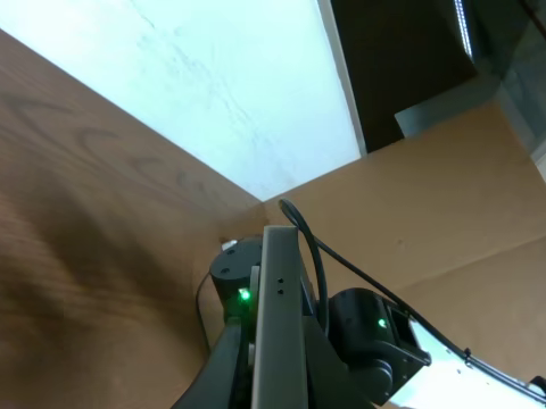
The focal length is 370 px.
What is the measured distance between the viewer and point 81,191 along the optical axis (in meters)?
0.456

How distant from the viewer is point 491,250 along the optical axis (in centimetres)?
93.2

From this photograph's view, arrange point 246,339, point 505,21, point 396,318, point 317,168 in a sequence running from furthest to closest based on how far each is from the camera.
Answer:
point 505,21 → point 317,168 → point 396,318 → point 246,339

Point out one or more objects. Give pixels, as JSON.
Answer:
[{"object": "phone", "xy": [281, 307]}]

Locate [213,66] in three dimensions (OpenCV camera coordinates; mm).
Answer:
(-97, -226, 606)

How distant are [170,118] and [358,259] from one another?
0.657 m

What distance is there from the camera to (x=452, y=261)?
0.959 m

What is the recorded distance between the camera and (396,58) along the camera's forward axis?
2.821 feet

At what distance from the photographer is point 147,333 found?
1.527 ft

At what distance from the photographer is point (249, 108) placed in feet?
2.448

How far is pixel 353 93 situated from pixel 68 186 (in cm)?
62.1

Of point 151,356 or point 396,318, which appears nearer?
point 396,318

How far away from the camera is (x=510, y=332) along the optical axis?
862mm

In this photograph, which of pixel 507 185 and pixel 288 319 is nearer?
pixel 288 319

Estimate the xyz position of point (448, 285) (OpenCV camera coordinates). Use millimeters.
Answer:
(459, 212, 946)

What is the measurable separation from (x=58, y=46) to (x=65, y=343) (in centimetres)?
37.0

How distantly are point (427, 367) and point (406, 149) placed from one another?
918 mm

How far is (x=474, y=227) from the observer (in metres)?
0.962
